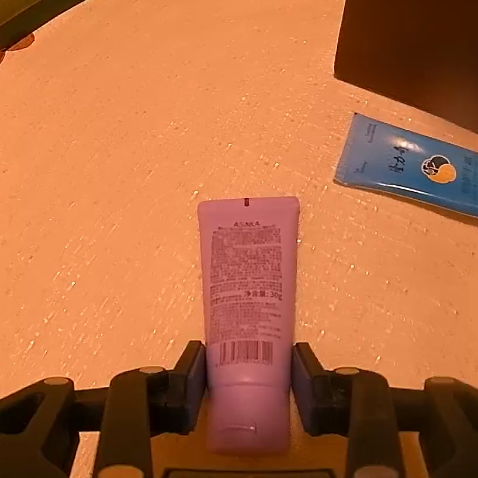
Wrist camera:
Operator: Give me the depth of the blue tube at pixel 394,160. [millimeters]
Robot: Looks like 202 mm.
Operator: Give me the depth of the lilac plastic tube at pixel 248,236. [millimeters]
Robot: Looks like 167 mm.
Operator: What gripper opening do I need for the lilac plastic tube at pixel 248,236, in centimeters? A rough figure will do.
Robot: About 3 cm.
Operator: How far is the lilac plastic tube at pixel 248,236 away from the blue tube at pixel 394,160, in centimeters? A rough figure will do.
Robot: My estimate is 9 cm.
